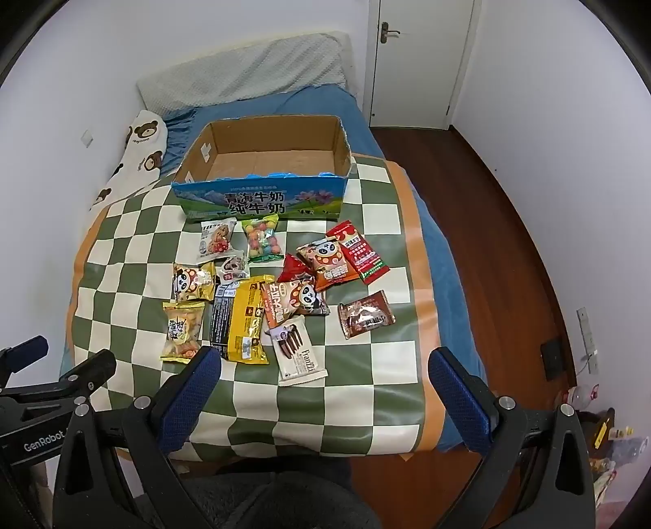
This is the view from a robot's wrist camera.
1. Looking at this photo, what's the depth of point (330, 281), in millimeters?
447
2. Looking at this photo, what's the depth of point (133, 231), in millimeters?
486
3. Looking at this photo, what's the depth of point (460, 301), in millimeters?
448
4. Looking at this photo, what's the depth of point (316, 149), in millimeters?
593
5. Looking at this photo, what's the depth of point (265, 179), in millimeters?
395
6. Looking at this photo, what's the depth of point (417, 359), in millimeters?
390
